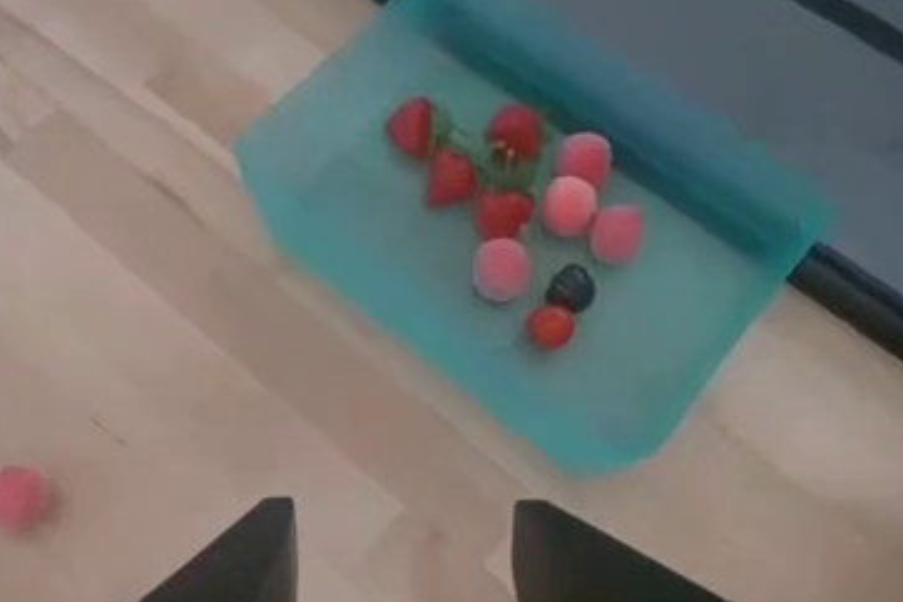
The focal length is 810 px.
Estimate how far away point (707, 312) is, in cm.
45.1
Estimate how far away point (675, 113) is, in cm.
42.8
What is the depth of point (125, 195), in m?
0.477
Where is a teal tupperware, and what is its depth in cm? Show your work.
Position in the image: (461, 46)
Opposite edges: (411, 345), (622, 65)
Apparent size = √((622 − 411)² + (345 − 65)²) = 351 px
Physical size ≈ 19.4 cm
Depth = focal length × physical size / apparent size = 810 × 19.4 / 351 = 44.8 cm
